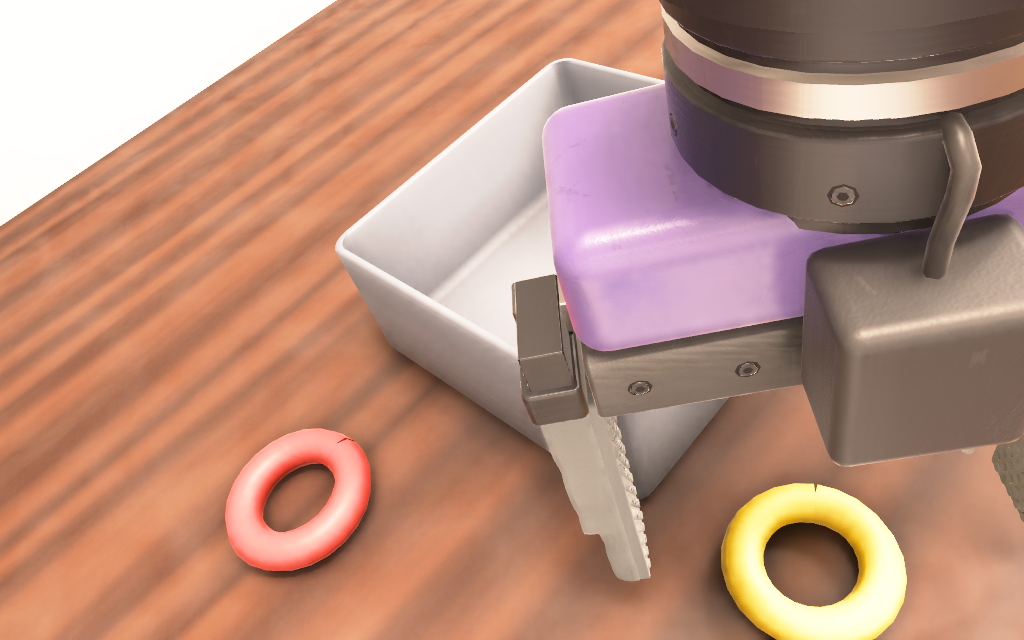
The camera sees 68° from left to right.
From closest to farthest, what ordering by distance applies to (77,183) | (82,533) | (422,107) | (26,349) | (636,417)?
(636,417) → (82,533) → (26,349) → (422,107) → (77,183)

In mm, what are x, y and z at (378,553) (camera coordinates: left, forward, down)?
(54, 305, 94)

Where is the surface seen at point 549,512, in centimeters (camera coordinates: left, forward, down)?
(-1.5, 29.8, 7.6)

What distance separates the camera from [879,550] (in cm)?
24.4

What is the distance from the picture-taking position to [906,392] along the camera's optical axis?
11.5 cm

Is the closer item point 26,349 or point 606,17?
point 26,349

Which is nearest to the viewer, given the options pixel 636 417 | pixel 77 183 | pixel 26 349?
pixel 636 417

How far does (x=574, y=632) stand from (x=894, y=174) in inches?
8.29

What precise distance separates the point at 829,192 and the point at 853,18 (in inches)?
1.10

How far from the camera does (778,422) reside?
11.76 inches

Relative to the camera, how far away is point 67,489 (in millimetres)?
372

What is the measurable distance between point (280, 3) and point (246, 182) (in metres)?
0.331

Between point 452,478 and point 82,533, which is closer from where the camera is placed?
point 452,478

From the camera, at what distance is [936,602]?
24.3cm

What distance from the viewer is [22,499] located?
1.231ft

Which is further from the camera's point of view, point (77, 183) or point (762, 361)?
point (77, 183)

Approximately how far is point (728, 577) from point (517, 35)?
1.418ft

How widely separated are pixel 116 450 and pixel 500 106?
25.8 cm

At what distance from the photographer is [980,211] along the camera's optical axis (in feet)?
0.381

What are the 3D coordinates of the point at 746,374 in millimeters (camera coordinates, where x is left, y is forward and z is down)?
(-45, 146, 10)

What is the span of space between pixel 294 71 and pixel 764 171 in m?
0.577

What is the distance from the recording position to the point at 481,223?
15.45 inches

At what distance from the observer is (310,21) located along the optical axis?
2.209 feet
